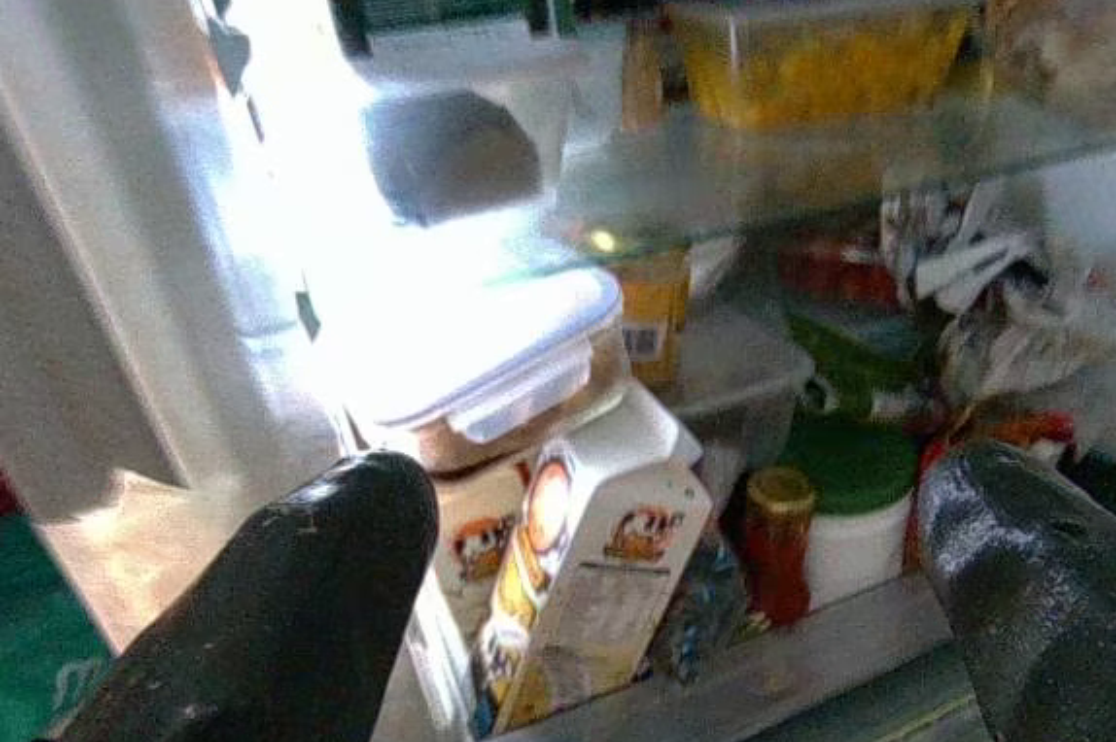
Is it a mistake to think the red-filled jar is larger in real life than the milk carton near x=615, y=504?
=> yes
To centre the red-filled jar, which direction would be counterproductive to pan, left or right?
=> left
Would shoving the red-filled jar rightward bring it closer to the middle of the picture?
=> no
